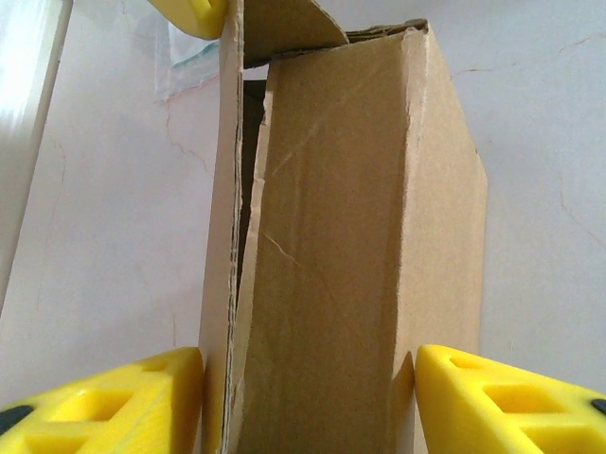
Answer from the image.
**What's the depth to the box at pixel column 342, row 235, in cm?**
Somewhere near 9.1 cm.

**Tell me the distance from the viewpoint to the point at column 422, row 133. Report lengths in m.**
0.094 m from the camera.

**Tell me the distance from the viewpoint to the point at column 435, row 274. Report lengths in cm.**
About 11.2 cm from the camera.

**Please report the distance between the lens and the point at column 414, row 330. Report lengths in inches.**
That's 3.7 in.

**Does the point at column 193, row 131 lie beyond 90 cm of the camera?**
no

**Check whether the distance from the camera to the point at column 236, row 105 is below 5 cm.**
no

